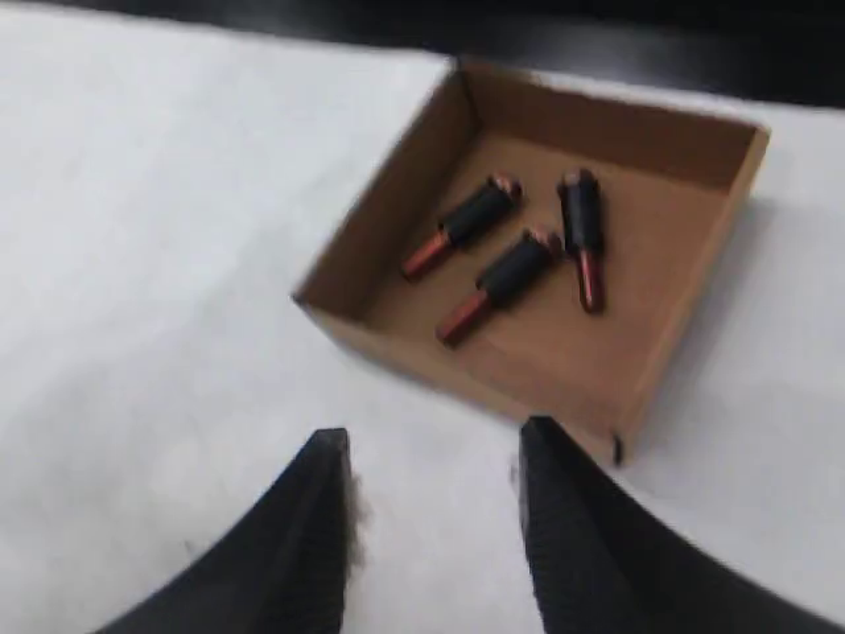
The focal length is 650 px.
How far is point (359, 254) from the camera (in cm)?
37.4
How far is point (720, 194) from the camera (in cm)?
35.6
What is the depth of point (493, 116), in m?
0.42
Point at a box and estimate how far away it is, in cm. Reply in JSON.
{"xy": [383, 197], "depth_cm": 37.8}
